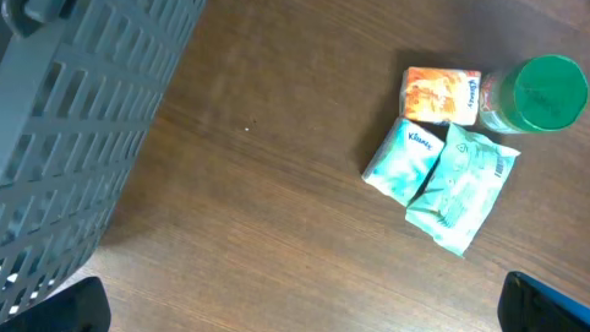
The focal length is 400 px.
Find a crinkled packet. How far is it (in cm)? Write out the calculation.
Pixel: (448, 211)
Edges: (434, 238), (486, 137)
Size in pixels = sqrt((486 - 434)**2 + (238 - 137)**2) = 114 px
Real size ~ 11.4 cm
Depth = focal length * real size / size in pixels = 400 * 11.4 / 114 = 40.0 cm
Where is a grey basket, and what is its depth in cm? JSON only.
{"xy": [43, 156], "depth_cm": 20.7}
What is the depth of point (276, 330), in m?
0.425
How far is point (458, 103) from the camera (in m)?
0.392
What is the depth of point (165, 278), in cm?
42.0
